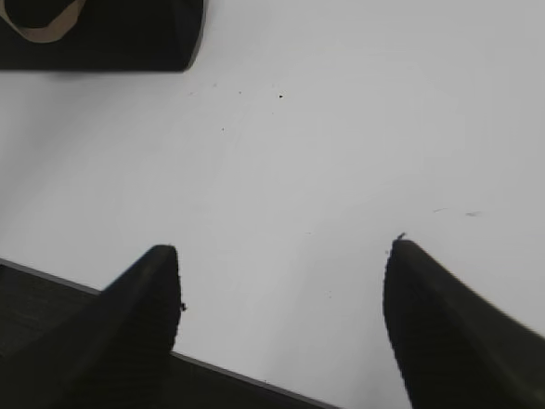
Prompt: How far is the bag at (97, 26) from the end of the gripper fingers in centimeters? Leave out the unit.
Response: 42.2

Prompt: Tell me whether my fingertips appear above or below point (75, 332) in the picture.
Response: above

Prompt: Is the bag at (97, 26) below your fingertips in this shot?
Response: no

